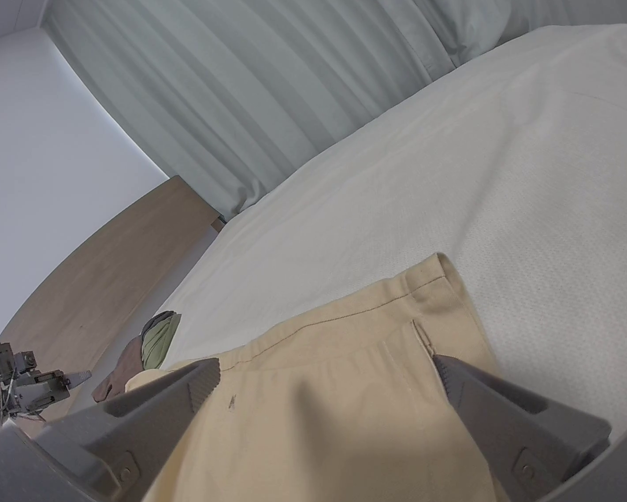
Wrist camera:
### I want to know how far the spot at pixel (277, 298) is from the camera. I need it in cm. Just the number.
26.5

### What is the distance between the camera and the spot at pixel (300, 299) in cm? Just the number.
23.0

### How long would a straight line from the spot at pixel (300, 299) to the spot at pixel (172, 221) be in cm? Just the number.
123.6

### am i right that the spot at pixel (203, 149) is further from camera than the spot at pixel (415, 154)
yes

